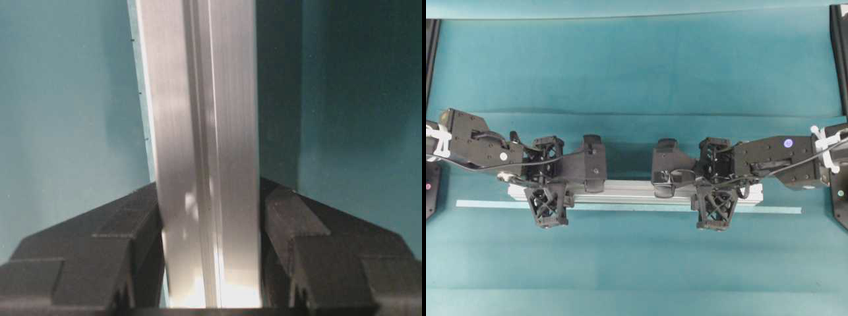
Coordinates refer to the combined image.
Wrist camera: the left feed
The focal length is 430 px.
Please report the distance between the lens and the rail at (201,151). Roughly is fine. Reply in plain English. It's roughly 5 inches from the lens.
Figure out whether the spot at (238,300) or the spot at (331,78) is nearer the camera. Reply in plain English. The spot at (238,300), I think.
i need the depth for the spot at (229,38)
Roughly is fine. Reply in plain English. Depth: 4 inches.
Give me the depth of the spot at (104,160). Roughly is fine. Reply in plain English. Around 7 inches.
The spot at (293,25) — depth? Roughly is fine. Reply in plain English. It's roughly 6 inches from the lens.
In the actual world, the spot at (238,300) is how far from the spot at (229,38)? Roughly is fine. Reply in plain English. That's roughly 3 inches.
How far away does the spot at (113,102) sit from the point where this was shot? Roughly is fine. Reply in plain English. 7 inches, roughly.
